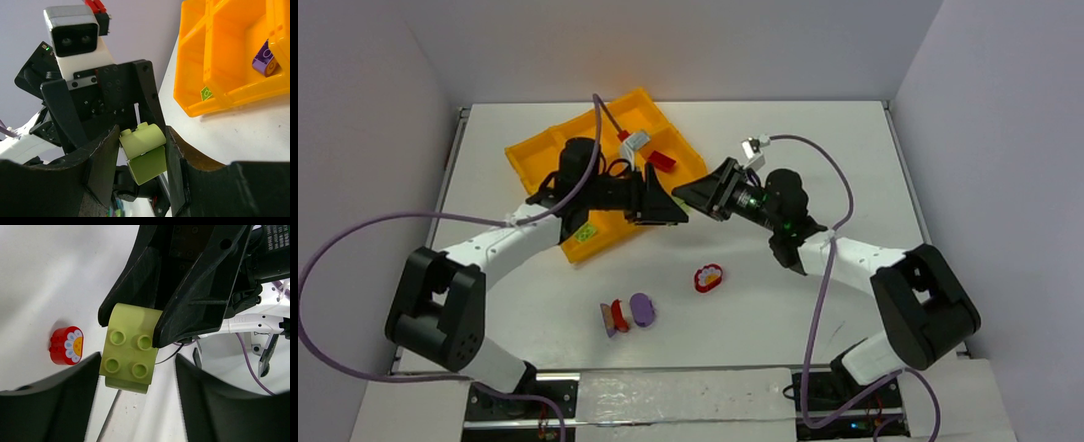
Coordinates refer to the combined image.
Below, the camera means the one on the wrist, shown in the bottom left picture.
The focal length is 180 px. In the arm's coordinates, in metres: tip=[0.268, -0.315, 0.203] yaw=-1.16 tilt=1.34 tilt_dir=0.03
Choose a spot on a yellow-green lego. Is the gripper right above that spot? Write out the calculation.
Yellow-green lego: at (129, 347)
Spot straight below the gripper: (25, 363)
Offset right in the image ≈ -0.041 m, after correcting for the viewing angle (in raw pixels, the point is right of the landing spot)
Offset up in the image ≈ -0.001 m
Image right, in the arm's axes = (cos(yaw), sin(yaw)) = (cos(-1.16), sin(-1.16)) = (0.399, -0.917)
Image up, in the arm's axes = (-sin(yaw), cos(yaw)) = (0.917, 0.399)
Move = offset right · image right + offset up · image up = -0.041 · (0.399, -0.917) + (-0.001) · (0.917, 0.399) = (-0.017, 0.037) m
Goal = tip + move = (0.268, -0.315) + (-0.017, 0.037) = (0.251, -0.278) m
Distance to move = √((-0.017)² + 0.037²) = 0.041 m
Lined up (within 0.02 m)? 0.041 ≥ 0.02, so no
